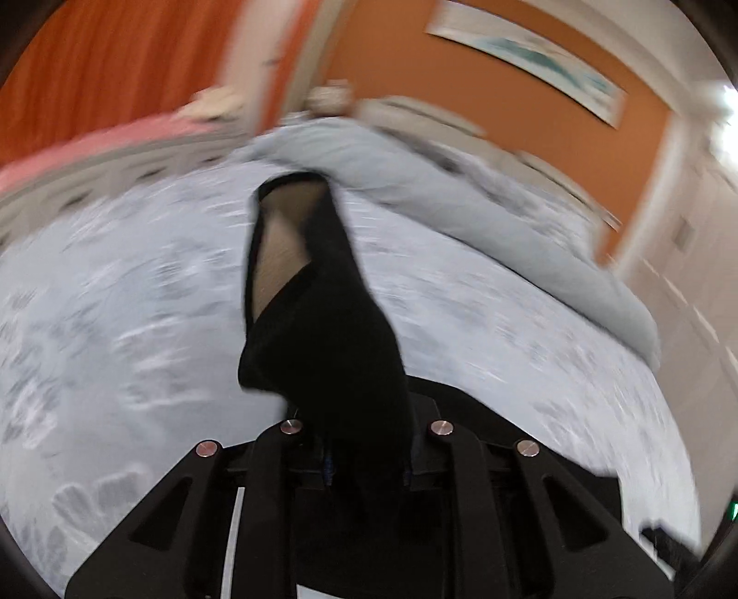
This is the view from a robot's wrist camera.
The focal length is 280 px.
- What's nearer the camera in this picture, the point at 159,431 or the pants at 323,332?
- the pants at 323,332
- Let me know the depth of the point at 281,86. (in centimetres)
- 135.6 centimetres
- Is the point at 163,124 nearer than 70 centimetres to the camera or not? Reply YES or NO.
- NO
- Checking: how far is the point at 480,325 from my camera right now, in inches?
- 18.0 inches
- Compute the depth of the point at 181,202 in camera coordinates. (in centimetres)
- 46.3 centimetres
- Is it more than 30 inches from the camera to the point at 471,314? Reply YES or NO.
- NO
